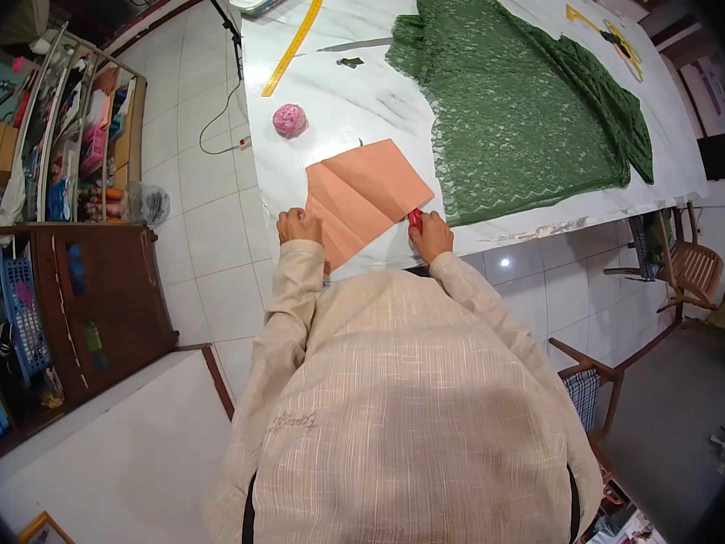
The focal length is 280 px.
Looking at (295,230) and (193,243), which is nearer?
(295,230)

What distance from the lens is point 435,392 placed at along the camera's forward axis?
0.709ft

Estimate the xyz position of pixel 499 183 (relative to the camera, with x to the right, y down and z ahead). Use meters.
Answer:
(0.333, -0.214, 0.592)

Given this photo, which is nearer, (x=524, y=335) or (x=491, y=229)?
(x=524, y=335)

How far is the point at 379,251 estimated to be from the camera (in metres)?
0.604

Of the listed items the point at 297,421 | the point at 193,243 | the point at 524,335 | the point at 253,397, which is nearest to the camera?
the point at 297,421

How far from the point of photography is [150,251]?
4.261ft

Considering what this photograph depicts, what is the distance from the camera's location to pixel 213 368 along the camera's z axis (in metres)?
1.422

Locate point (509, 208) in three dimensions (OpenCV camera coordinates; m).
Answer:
(0.359, -0.154, 0.600)

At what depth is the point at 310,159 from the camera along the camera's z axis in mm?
584

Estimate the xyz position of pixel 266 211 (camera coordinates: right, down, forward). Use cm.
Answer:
(-21.8, -13.8, 59.8)

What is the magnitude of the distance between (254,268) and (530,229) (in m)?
1.270

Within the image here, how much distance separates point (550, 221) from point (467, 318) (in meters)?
0.476

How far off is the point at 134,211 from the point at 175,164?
1.286ft

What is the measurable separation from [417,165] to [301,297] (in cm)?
38.3

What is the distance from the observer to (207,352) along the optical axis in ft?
4.659

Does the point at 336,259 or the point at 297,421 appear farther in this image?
the point at 336,259

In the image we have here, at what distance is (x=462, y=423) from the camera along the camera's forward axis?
188 millimetres

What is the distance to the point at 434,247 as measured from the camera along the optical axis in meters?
0.502

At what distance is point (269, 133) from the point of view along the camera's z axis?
0.581 meters

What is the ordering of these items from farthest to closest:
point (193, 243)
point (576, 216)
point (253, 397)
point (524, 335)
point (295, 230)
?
point (193, 243) → point (576, 216) → point (295, 230) → point (524, 335) → point (253, 397)

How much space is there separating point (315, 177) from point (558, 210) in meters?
0.629

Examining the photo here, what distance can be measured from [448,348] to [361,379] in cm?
8.4
